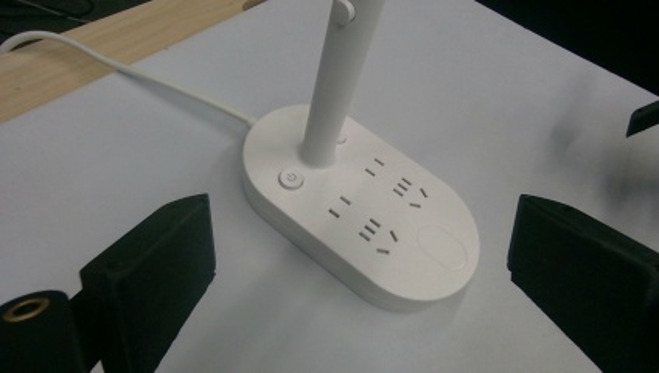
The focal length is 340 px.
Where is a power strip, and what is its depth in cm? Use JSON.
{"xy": [373, 216], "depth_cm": 22.0}
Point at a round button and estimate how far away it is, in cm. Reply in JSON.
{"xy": [291, 179], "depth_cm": 22.0}
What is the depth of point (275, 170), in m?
0.225
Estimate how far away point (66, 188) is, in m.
0.220
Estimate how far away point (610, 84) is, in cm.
43.7
